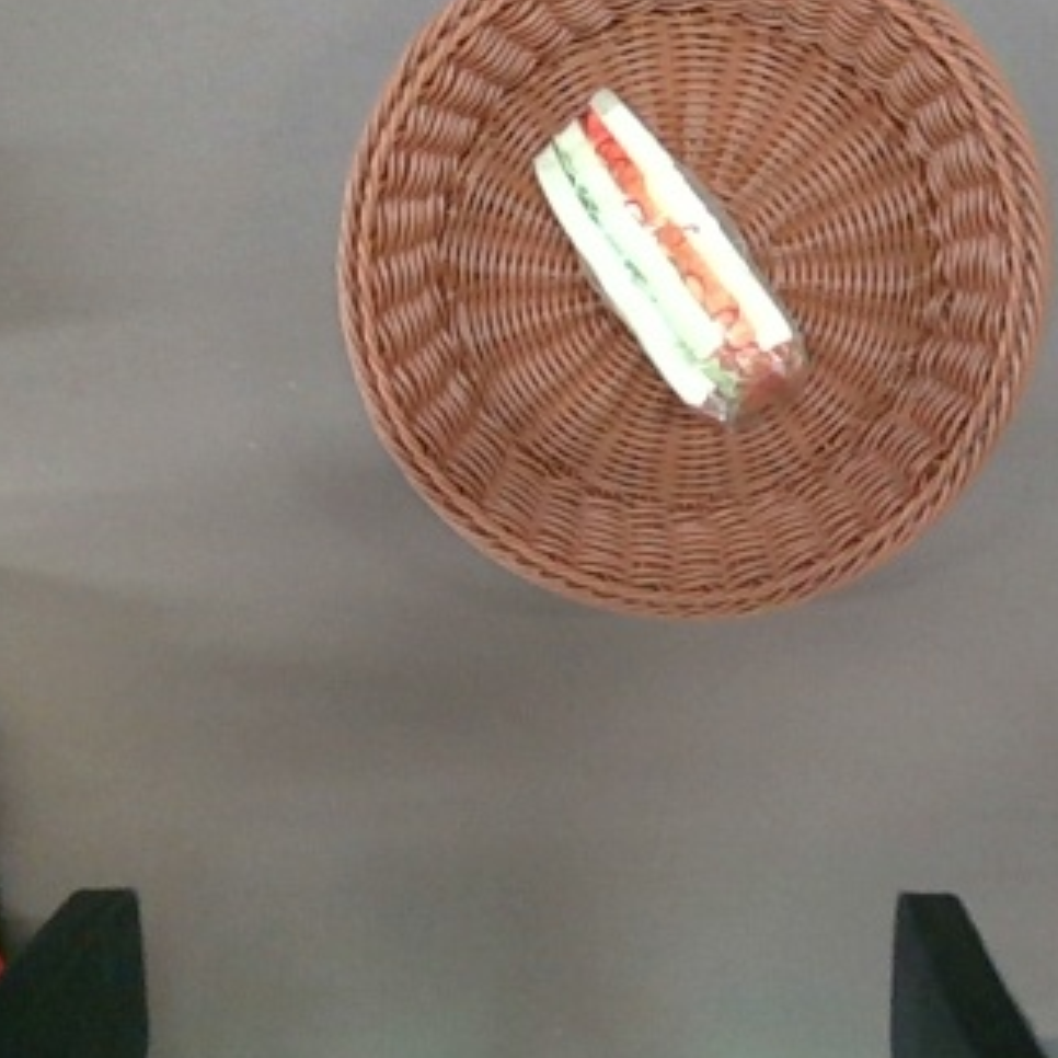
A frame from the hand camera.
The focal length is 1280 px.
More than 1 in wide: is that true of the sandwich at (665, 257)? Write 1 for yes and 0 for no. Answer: 1
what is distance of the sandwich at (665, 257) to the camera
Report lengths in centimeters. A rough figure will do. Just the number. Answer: 49
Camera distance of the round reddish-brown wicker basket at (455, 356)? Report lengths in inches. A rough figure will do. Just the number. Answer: 23
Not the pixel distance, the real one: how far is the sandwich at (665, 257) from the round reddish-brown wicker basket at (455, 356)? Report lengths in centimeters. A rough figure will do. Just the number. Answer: 13
